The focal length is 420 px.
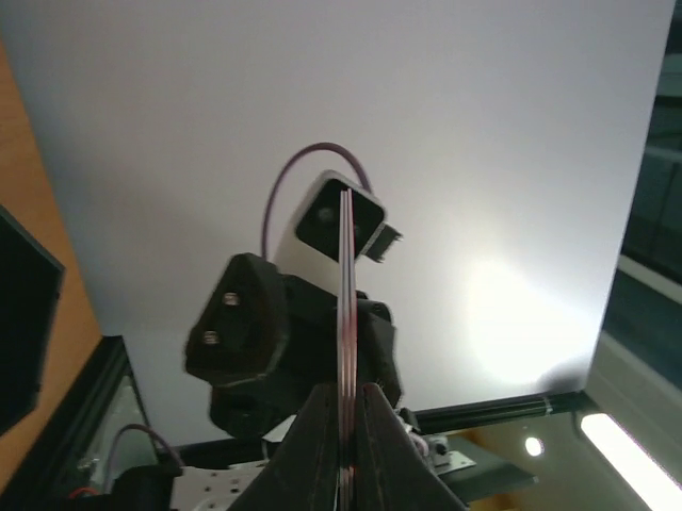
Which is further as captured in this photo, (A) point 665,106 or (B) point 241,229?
(A) point 665,106

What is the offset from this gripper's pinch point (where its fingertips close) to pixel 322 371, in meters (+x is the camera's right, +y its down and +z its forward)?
(-0.010, 0.030, 0.141)

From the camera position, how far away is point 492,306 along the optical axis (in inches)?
32.06

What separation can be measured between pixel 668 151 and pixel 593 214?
2.159 metres

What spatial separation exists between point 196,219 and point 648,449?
0.902m

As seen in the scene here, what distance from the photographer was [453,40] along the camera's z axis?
2.015ft

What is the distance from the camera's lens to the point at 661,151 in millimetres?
2372

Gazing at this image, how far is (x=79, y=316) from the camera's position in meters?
0.592

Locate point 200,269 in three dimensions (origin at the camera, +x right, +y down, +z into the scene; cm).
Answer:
(-22.5, 2.2, 68.7)

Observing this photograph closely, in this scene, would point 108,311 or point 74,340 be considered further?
point 108,311

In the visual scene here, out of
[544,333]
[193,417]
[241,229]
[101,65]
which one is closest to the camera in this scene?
[101,65]

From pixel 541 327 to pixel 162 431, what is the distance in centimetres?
79.3

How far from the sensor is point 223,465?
816 mm

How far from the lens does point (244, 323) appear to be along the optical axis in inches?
8.01

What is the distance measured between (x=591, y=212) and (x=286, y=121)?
0.589 m

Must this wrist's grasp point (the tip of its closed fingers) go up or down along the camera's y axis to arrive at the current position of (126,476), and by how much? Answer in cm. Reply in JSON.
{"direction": "down", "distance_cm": 21.8}

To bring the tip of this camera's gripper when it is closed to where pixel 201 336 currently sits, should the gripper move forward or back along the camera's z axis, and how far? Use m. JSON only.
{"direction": "forward", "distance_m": 0.112}

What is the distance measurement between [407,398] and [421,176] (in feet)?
1.538

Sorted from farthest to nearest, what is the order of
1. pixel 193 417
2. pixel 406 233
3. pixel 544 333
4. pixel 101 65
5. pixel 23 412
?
pixel 544 333, pixel 193 417, pixel 406 233, pixel 101 65, pixel 23 412

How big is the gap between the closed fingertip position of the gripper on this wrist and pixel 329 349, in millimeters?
148

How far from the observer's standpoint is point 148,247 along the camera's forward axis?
0.657 m

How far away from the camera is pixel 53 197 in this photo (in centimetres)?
55.6

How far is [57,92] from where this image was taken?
0.552m

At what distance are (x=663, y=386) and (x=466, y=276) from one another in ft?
6.488

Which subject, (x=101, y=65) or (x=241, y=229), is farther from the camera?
(x=241, y=229)

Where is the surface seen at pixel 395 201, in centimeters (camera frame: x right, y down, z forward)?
(9.7, -9.2, 69.6)

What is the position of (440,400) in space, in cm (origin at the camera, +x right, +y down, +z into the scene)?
(22.1, 30.9, 89.1)
